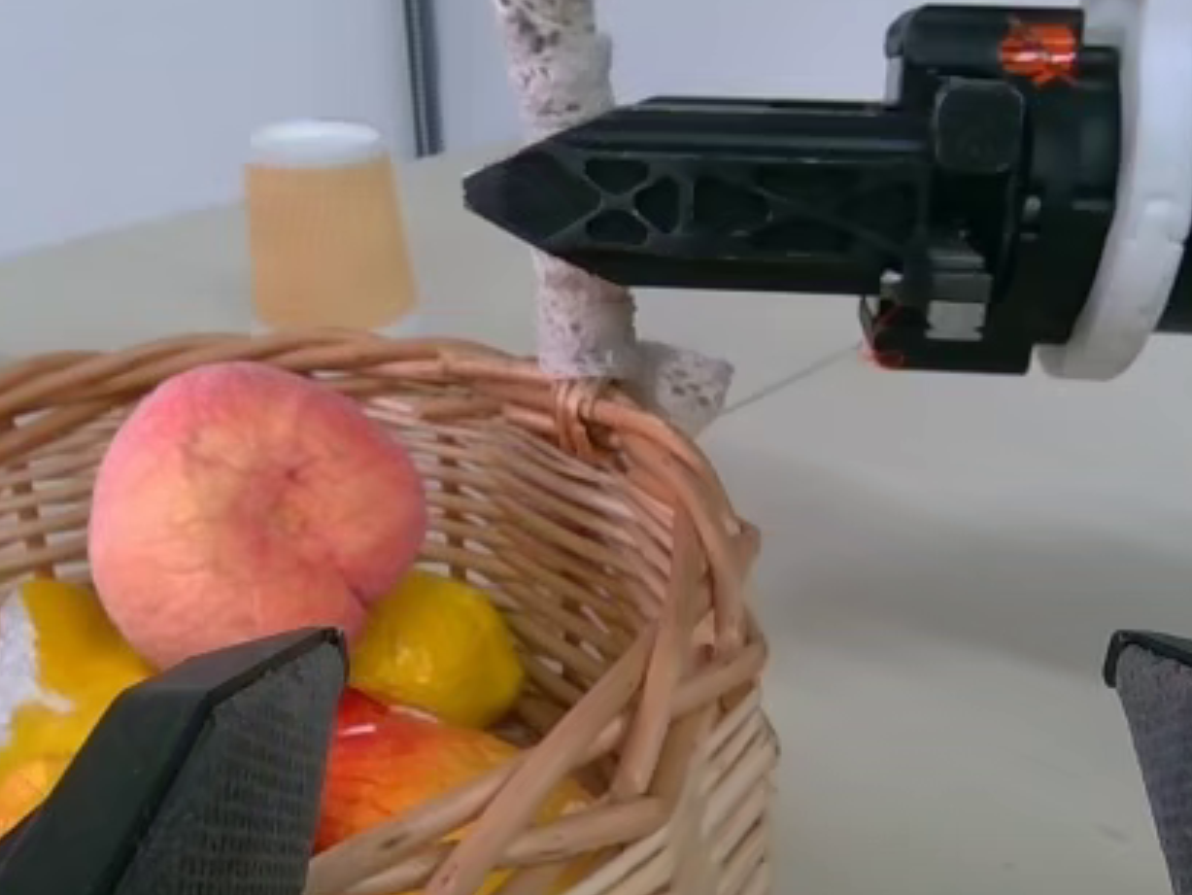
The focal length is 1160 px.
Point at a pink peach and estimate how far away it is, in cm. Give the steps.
Location: (257, 511)
Edges: (91, 532), (418, 476)
Span in the image = √((418 - 91)² + (532 - 476)²) = 332 px
Physical span ≈ 6.0 cm
Depth = focal length · physical span / span in the image = 1160 · 6.0 / 332 = 21.0 cm
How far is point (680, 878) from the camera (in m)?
0.14
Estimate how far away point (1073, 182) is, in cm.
17.4
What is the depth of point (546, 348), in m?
0.23
